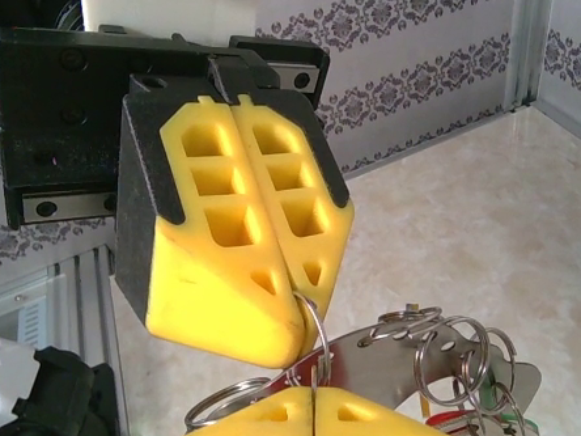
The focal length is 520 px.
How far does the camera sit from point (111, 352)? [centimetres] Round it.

64 centimetres

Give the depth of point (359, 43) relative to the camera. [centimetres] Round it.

73 centimetres

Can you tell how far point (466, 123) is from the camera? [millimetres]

891 millimetres

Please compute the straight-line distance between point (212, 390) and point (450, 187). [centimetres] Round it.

42 centimetres

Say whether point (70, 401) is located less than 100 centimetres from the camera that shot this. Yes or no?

yes

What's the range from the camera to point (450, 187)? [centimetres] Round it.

72 centimetres

